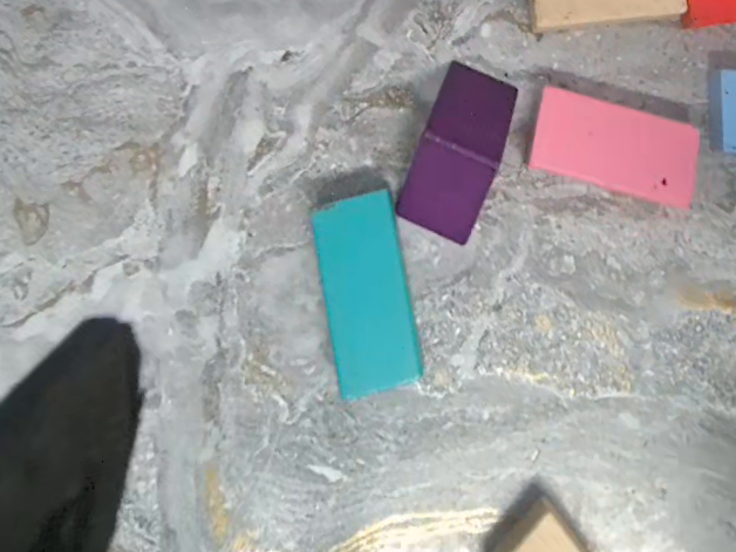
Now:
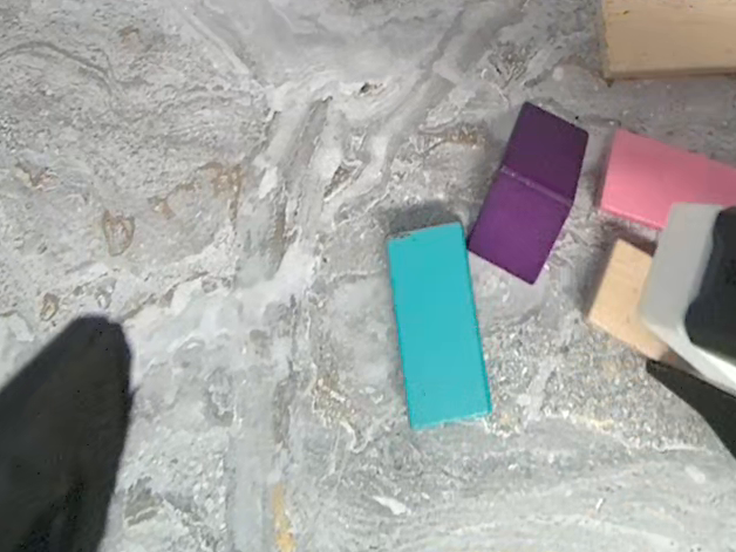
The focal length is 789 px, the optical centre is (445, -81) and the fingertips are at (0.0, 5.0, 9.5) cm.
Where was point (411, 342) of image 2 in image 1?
[341, 312]
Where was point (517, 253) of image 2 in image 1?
[447, 215]
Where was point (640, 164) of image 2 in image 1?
[569, 119]
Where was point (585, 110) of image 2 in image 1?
[514, 66]
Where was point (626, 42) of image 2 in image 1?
out of view
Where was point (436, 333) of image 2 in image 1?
[366, 301]
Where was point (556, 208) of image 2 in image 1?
[481, 168]
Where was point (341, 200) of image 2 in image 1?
[265, 173]
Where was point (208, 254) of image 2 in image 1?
[127, 237]
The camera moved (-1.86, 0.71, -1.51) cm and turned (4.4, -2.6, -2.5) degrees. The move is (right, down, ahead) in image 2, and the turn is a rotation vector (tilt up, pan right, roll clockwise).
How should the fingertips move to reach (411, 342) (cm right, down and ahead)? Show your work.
In image 1: (341, 312)
Lens distortion: small
Without the rotation = (341, 312) rotated by (-4.4, 2.6, 2.5) degrees = (355, 384)
Shift in x = 355 - 411 = -56 px
Pixels from centre = 355 - 445 = -90 px
Depth = (focal length * move right - pixels from centre * move ahead) / shift = (789 * (-1.86) - (-90) * (-1.51)) / (-56) = (-1467.54 - 135.9) / (-56) = -1603.44 / (-56) = 28.6 cm
Right of the camera ~ -1.2 cm
Down from the camera ~ 14.4 cm
Offset = (right, down, depth) - fingertips = (-1.2, 14.4, 28.6) - (0.0, 5.0, 9.5) = (-1.2, 9.4, 19.1) cm
Between the fingers? no
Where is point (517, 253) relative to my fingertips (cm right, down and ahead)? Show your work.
In image 1: (447, 215)
Lens distortion: small
Without the rotation = (447, 215) rotated by (-4.4, 2.6, 2.5) degrees = (469, 287)
Shift in x = 469 - 517 = -48 px
Pixels from centre = 469 - 445 = 24 px
Depth = (focal length * move right - pixels from centre * move ahead) / shift = (789 * (-1.86) - 24 * (-1.51)) / (-48) = (-1467.54 - (-36.24)) / (-48) = -1431.3 / (-48) = 29.8 cm
Right of the camera ~ 2.7 cm
Down from the camera ~ 11.8 cm
Offset = (right, down, depth) - fingertips = (2.7, 11.8, 29.8) - (0.0, 5.0, 9.5) = (2.7, 6.8, 20.3) cm
Between the fingers? no
